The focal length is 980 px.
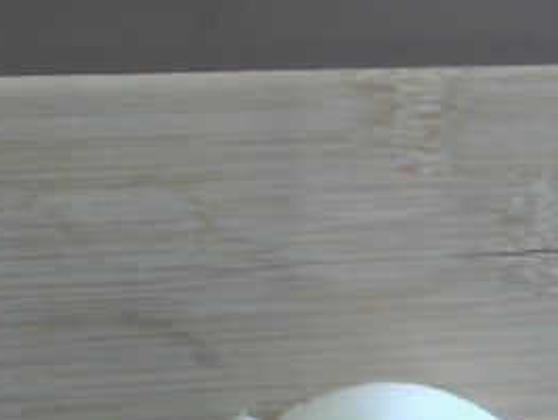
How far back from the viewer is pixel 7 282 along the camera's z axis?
0.557 feet

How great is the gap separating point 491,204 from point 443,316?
22 millimetres

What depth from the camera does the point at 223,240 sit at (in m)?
0.17

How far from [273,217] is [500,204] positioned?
0.135 feet

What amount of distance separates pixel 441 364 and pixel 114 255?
0.201 ft

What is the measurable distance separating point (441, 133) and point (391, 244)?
0.072 feet

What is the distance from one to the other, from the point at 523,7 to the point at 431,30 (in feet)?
0.06

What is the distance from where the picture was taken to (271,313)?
0.571 ft

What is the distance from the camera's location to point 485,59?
7.52 inches

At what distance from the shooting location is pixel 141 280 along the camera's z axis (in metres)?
0.17

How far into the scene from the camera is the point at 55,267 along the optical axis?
0.559 ft

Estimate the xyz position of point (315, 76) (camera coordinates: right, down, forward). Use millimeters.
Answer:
(7, -24, 173)

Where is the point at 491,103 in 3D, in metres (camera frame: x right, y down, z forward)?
(0.039, -0.019, 0.175)

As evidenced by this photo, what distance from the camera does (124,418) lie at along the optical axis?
172 mm

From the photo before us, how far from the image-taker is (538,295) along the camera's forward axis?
0.582ft

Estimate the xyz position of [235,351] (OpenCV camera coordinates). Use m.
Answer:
(-0.007, 0.025, 0.174)

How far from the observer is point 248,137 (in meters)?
0.17

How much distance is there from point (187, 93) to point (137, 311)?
3.9cm
